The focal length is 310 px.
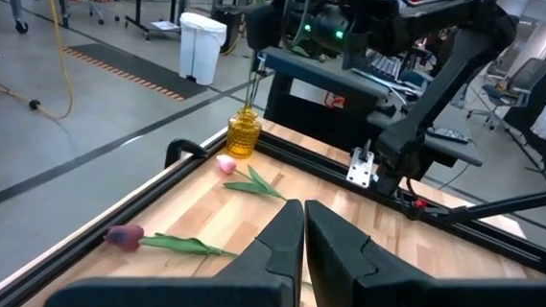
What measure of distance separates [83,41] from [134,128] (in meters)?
1.841

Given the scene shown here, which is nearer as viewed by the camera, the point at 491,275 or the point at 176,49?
the point at 491,275

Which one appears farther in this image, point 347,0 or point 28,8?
point 28,8

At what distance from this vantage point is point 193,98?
287.8 centimetres

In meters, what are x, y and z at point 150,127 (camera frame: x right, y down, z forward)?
(-0.902, -0.194, 2.292)

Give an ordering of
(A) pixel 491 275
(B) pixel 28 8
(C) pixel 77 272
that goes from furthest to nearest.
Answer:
1. (B) pixel 28 8
2. (A) pixel 491 275
3. (C) pixel 77 272

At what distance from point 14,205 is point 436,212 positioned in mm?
1717

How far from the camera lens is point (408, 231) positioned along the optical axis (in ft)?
2.024

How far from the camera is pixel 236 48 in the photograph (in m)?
4.652

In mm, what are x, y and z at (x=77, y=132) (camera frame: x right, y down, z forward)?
(-1266, -133, 2010)

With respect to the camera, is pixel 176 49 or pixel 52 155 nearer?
pixel 52 155

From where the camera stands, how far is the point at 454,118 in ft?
3.923

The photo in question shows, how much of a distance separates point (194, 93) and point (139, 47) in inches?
49.65

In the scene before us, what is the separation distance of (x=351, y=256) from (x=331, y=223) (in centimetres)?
1.9

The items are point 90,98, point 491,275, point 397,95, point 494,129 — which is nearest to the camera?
point 491,275

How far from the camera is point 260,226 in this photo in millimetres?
523

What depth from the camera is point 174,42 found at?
418.8 centimetres

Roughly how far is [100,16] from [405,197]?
4.645 m

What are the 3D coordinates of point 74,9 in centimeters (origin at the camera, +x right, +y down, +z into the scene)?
(-269.2, -195.7, 422.6)

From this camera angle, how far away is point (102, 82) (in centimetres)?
268.3

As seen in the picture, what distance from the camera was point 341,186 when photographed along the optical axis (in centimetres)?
69.5

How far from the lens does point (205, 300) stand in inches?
1.37

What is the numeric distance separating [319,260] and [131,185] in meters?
1.834
